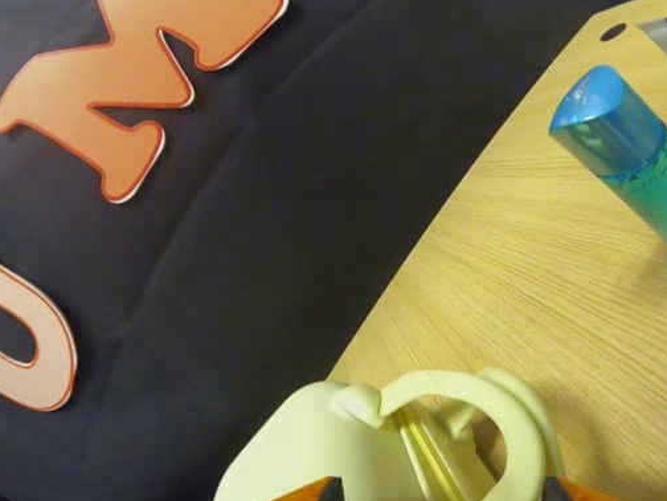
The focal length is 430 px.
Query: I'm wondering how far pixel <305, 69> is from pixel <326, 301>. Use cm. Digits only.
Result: 39.4
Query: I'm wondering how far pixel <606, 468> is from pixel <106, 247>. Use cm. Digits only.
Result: 63.9
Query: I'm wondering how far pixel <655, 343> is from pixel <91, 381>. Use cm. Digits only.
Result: 75.3
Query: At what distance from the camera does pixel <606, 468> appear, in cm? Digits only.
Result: 16.8
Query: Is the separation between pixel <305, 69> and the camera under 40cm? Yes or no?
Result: no
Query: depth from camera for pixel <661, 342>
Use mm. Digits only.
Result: 185
